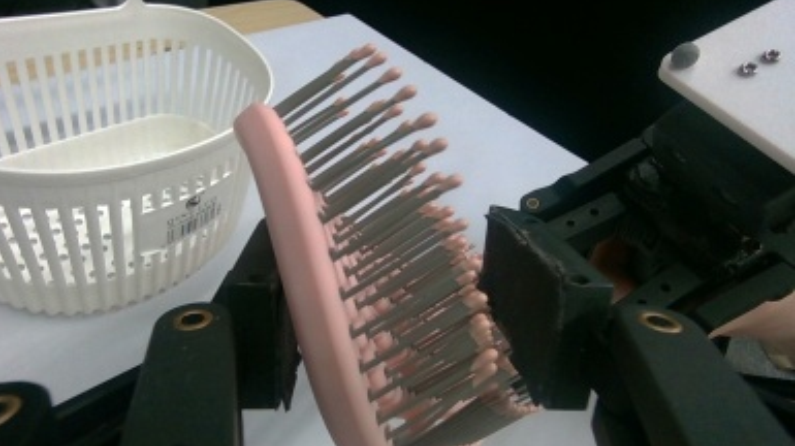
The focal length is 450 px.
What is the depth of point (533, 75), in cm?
121.7
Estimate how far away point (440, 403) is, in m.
0.089
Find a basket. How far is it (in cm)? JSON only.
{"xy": [85, 172], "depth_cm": 15.1}
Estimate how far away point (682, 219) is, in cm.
15.5
